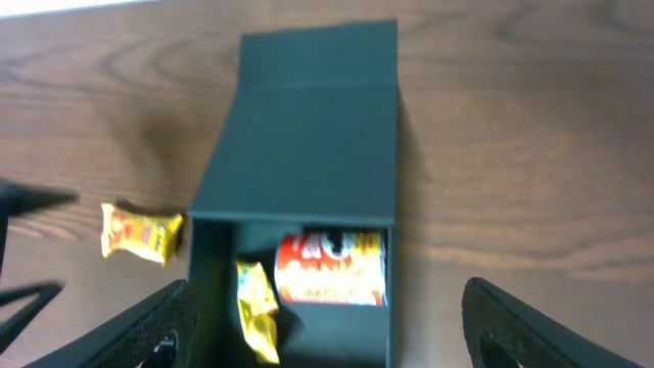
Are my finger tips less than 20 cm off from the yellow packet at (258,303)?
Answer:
No.
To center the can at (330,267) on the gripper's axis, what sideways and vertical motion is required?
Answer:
Right 0.5 cm, down 12.2 cm.
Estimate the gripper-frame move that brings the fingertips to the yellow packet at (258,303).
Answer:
Left 7.2 cm, down 19.2 cm, forward 19.5 cm.
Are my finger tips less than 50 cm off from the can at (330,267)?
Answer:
Yes.
